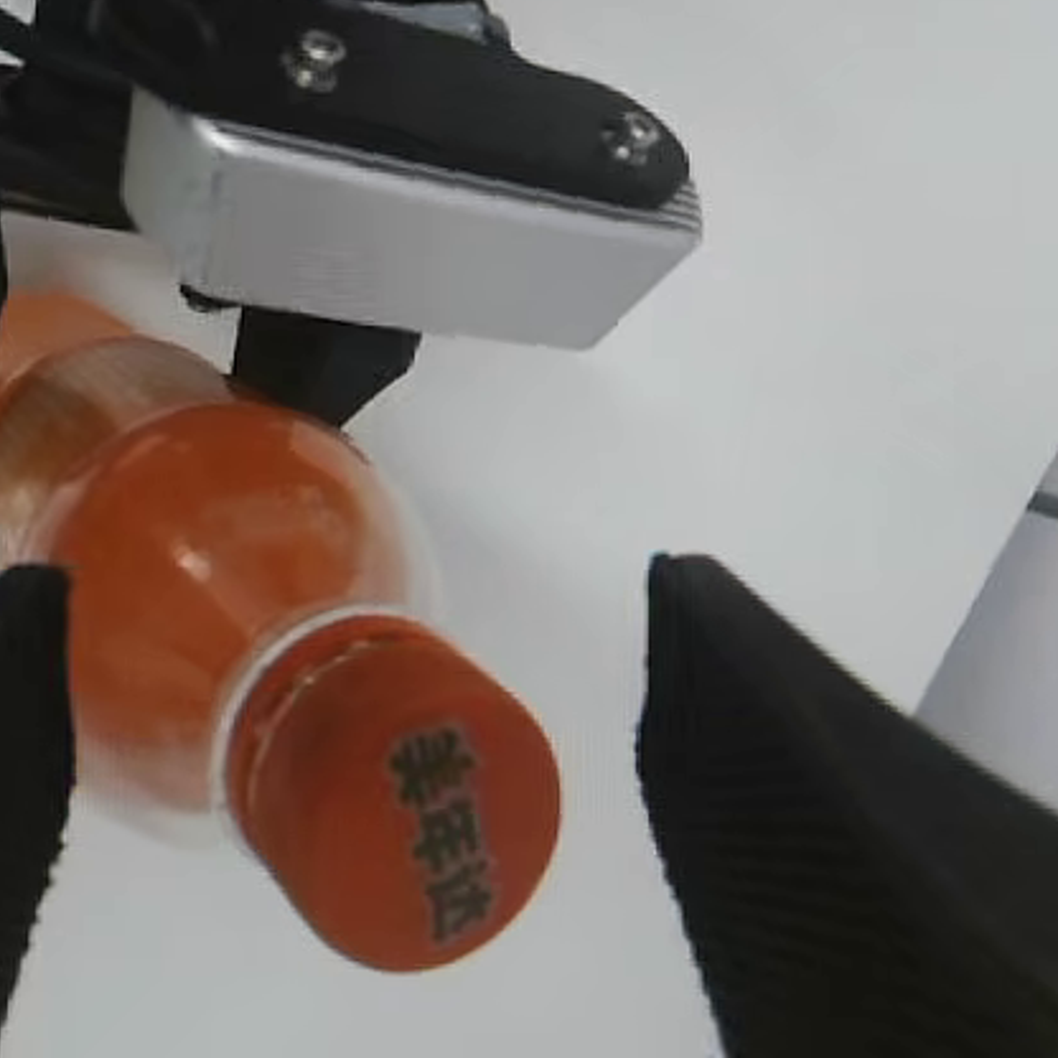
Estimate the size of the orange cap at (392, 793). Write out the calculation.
Physical size ≈ 3.2 cm
Edges: (270, 670), (514, 915)
Size in pixels = √((514 − 270)² + (915 − 670)²) = 346 px
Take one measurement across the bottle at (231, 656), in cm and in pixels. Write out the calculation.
Physical size ≈ 5.5 cm
Edges: (135, 804), (362, 457)
Size in pixels = √((362 − 135)² + (804 − 457)²) = 415 px
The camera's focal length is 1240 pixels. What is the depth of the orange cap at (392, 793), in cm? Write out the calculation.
Depth = focal length × physical size / size in pixels = 1240 × 3.2 / 346 = 11.5 cm
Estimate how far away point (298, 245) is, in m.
0.14
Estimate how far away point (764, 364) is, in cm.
43.4
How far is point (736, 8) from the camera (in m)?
0.41
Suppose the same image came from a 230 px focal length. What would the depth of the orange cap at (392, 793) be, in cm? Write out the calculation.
Depth = focal length × physical size / size in pixels = 230 × 3.2 / 346 = 2.1 cm
